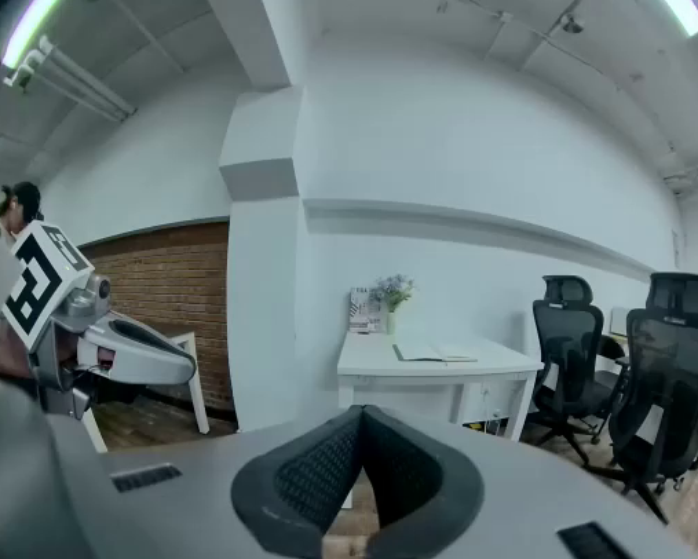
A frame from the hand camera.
The point at 212,285 and the point at 435,354: which of them is farther from the lens?
=> The point at 212,285
Give an estimate of the distance between the point at 343,237 and the point at 435,354. In centimetres, please.
=> 83.5 cm
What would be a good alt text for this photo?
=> A wide-angle view from a gripper of a white-walled room with a white table, flowers and black office chairs.
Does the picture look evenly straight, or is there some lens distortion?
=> Strong fisheye distortion
What distance separates the point at 241,192 from the point at 394,120, in centimetres?
=> 99.6 cm
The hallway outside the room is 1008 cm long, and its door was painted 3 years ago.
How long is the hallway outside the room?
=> The hallway outside the room is 1008 cm long.
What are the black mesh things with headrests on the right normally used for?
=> Sitting on at a desk
